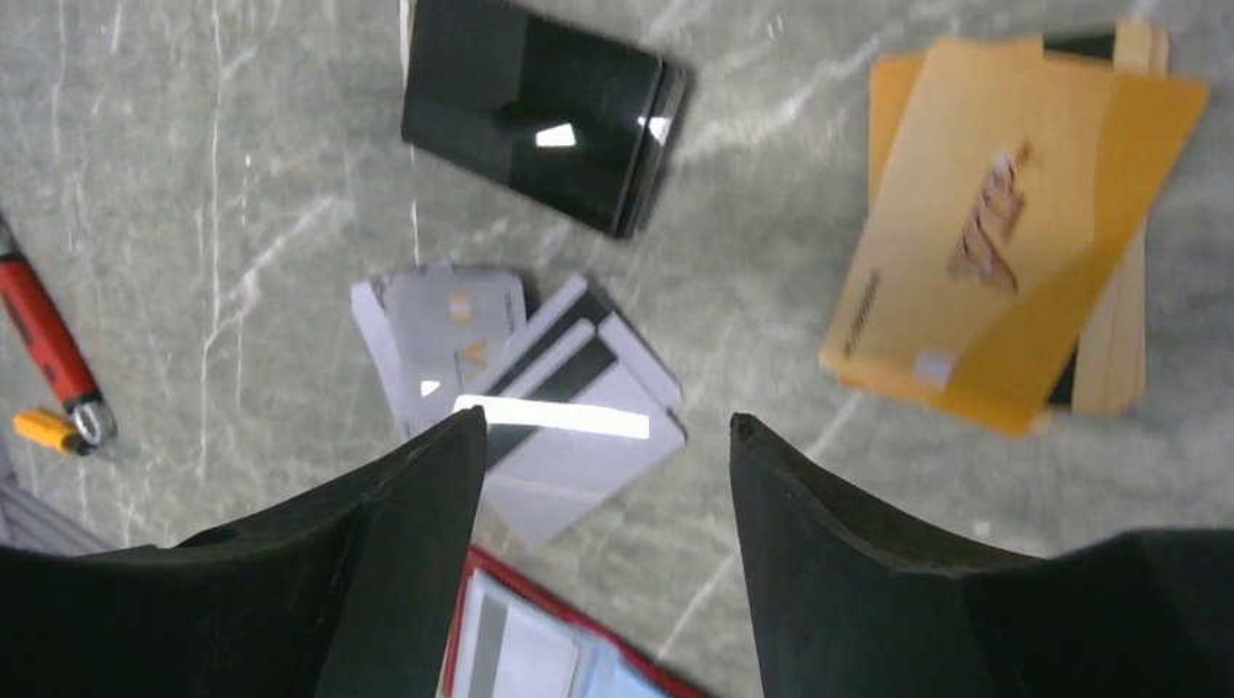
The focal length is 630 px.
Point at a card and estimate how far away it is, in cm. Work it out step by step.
Location: (1055, 131)
Endpoints: (946, 410), (1072, 60)
Span in pixels = √((1072 - 946)² + (410 - 60)²) = 372 px
Real span ≈ 8.5 cm
Distance = focal length · real span / span in pixels = 630 · 8.5 / 372 = 14.4 cm
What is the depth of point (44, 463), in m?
0.517
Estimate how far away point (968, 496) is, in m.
0.177
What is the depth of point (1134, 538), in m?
0.034
